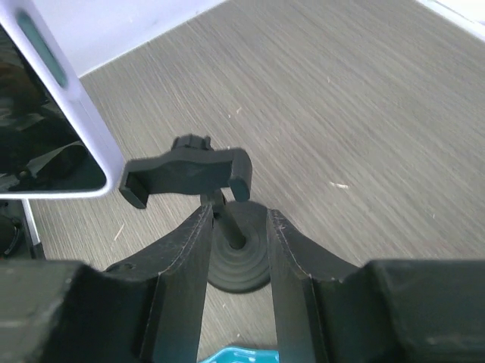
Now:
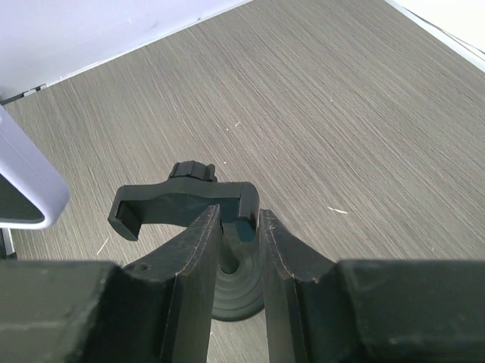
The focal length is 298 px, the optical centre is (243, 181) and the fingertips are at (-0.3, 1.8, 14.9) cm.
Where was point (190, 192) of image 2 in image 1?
[189, 159]
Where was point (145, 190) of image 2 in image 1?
[150, 162]
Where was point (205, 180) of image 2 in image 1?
[202, 149]
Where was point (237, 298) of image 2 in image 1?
[246, 271]
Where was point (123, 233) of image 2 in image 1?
[132, 201]
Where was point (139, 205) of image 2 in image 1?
[145, 176]
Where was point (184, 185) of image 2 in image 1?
[183, 154]
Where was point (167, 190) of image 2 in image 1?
[169, 159]
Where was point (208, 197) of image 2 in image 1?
[204, 162]
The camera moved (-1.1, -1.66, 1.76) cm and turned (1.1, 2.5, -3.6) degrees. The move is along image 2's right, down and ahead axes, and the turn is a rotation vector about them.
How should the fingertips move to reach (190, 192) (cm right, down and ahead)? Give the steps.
In image 1: (189, 159)
Lens distortion: small
Corrected for the turn = (189, 159) rotated by (-1.1, -2.5, 3.6) degrees = (177, 161)
Parallax in y = 161 - 192 = -31 px
Pixels from centre = 161 - 181 = -20 px
Depth = (focal length * move down - pixels from centre * move ahead) / parallax = (298 * (-1.66) - (-20) * 1.76) / (-31) = (-494.68 - (-35.2)) / (-31) = -459.48 / (-31) = 14.8 cm
Right of the camera = (x - centre x) * depth / focal length = (190 - 243) * 14.8 / 298 = -2.6 cm
Down from the camera = (y - centre y) * depth / focal length = (192 - 181) * 14.8 / 298 = 0.5 cm
Offset = (right, down, depth) - fingertips = (-2.6, 0.5, 14.8) - (-0.3, 1.8, 14.9) = (-2.3, -1.3, -0.1) cm
Between the fingers? maybe
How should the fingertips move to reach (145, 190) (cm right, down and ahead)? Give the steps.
In image 1: (150, 162)
Lens distortion: small
Corrected for the turn = (150, 162) rotated by (-1.1, -2.5, 3.6) degrees = (137, 161)
Parallax in y = 161 - 190 = -29 px
Pixels from centre = 161 - 181 = -20 px
Depth = (focal length * move down - pixels from centre * move ahead) / parallax = (298 * (-1.66) - (-20) * 1.76) / (-29) = (-494.68 - (-35.2)) / (-29) = -459.48 / (-29) = 15.8 cm
Right of the camera = (x - centre x) * depth / focal length = (145 - 243) * 15.8 / 298 = -5.2 cm
Down from the camera = (y - centre y) * depth / focal length = (190 - 181) * 15.8 / 298 = 0.5 cm
Offset = (right, down, depth) - fingertips = (-5.2, 0.5, 15.8) - (-0.3, 1.8, 14.9) = (-4.9, -1.3, 0.9) cm
Between the fingers? no
